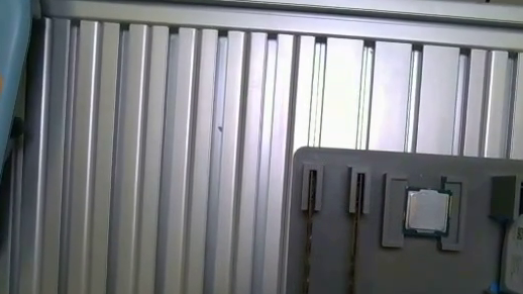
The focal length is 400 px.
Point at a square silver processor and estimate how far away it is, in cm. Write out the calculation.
Pixel: (428, 205)
Edges: (426, 233), (428, 189)
Size in pixels = √((428 - 426)² + (233 - 189)²) = 44 px
Physical size ≈ 3.4 cm
Depth = focal length × physical size / size in pixels = 400 × 3.4 / 44 = 30.9 cm
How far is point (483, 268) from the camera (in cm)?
32.1
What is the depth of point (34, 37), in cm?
31.9
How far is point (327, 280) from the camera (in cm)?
32.1
